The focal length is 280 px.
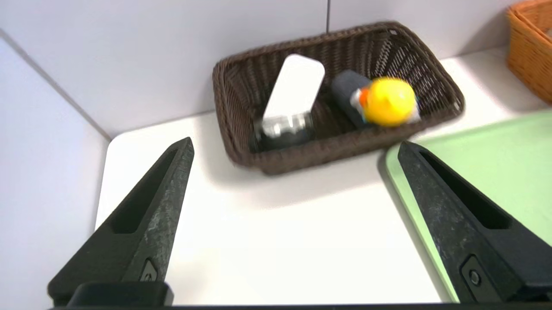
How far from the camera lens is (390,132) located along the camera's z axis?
31.8 centimetres

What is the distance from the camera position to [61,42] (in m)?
0.359

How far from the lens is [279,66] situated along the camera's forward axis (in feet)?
1.430

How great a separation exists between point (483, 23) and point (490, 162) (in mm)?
251

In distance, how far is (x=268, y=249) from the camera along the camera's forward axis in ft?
1.173

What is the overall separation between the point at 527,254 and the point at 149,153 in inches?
19.06

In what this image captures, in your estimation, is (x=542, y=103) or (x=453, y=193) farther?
(x=542, y=103)

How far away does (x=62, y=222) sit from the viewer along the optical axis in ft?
1.143

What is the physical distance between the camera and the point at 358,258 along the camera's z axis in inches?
13.34

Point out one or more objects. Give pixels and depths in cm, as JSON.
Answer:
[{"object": "rolled grey cloth", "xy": [345, 92], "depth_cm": 41.7}]

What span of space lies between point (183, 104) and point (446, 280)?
17.91 inches

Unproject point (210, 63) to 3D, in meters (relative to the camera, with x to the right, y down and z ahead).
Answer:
(-0.098, -0.140, 0.431)

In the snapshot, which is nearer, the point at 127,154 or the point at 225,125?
the point at 225,125

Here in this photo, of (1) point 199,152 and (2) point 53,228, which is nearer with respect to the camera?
(2) point 53,228

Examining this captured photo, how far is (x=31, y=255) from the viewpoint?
0.974 feet

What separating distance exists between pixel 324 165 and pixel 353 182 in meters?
0.048

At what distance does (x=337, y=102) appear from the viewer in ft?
1.467

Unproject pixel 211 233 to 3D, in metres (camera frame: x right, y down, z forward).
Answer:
(-0.083, 0.109, 0.378)
